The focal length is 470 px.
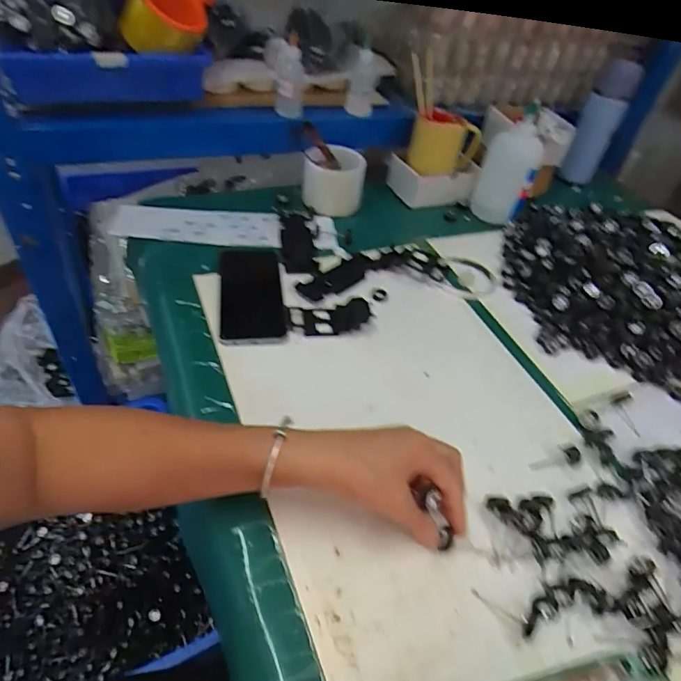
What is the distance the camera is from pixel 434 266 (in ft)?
2.059

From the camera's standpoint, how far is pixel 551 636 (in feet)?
1.126

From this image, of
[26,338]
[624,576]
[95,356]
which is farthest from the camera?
[26,338]

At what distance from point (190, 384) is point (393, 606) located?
0.279 m

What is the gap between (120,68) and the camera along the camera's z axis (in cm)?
56.6

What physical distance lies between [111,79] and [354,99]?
0.350m

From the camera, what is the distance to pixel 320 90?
71.3cm

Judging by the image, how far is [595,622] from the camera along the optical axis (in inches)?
13.90

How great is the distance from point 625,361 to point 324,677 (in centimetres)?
46.6

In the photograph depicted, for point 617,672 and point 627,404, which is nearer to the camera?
point 617,672

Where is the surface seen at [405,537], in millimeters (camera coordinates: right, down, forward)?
(51, 155, 371)

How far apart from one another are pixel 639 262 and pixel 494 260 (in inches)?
7.09

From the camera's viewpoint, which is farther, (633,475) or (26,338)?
(26,338)

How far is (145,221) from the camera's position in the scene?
2.067 feet

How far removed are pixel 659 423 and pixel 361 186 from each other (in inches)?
18.96

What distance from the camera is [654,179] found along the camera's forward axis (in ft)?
3.358

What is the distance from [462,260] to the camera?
2.180 ft

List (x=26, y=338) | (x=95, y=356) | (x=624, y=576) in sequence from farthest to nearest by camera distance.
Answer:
(x=26, y=338) > (x=95, y=356) > (x=624, y=576)

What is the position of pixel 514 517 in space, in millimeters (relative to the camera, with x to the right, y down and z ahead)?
(145, 147, 393)

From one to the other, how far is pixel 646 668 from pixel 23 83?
0.848m

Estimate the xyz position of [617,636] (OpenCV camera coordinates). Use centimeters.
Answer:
(20.2, 21.6, 34.5)

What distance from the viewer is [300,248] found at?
2.083ft

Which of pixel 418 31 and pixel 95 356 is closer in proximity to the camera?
pixel 418 31
